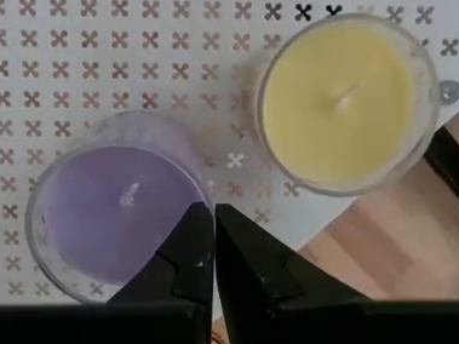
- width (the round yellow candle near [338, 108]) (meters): 0.044
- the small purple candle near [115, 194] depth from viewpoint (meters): 0.107
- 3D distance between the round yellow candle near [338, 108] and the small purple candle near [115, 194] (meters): 0.066
